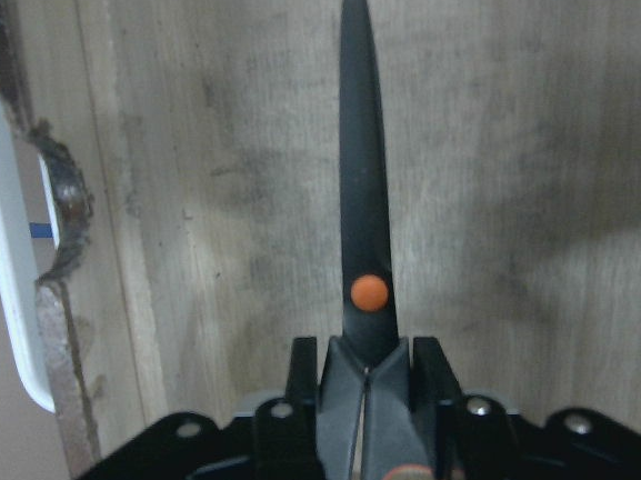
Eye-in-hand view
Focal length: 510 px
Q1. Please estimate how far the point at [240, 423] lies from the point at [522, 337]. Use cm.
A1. 13.2 cm

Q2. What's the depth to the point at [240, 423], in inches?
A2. 4.3 in

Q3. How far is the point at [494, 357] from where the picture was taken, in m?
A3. 0.203 m

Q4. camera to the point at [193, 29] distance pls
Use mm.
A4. 194 mm

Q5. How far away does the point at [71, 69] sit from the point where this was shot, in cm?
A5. 15.1 cm

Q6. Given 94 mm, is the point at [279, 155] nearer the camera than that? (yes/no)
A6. no

